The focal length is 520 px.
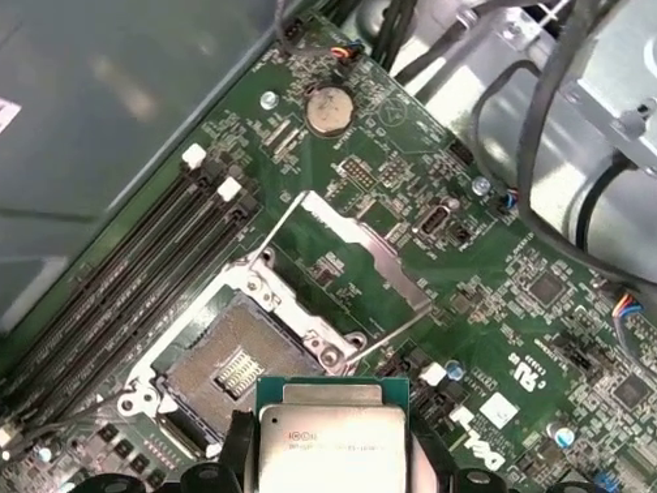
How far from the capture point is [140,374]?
23.4 cm

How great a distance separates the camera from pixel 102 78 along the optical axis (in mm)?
151

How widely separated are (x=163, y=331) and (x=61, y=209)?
2.87 inches

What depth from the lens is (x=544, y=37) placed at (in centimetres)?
23.9

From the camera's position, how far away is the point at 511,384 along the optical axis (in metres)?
0.234

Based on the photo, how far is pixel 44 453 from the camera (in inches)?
8.97

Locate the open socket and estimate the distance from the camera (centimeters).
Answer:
(228, 372), 23.3 centimeters

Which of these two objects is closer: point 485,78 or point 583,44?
point 583,44

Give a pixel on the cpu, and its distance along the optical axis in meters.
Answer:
(333, 466), 0.143 meters

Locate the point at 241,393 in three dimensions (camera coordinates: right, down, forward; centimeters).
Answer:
(-4.0, 6.7, 23.4)

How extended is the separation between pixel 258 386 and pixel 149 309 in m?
0.105

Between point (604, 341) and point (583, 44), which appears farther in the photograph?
point (604, 341)

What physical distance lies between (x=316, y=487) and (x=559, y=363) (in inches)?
5.53

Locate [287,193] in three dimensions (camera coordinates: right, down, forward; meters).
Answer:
(-0.019, -0.024, 0.233)

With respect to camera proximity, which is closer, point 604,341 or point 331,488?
point 331,488

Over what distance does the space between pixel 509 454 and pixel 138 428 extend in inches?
6.70

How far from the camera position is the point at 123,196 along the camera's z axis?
0.744 ft

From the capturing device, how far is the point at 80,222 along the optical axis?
213 mm

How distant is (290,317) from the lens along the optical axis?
0.226 metres
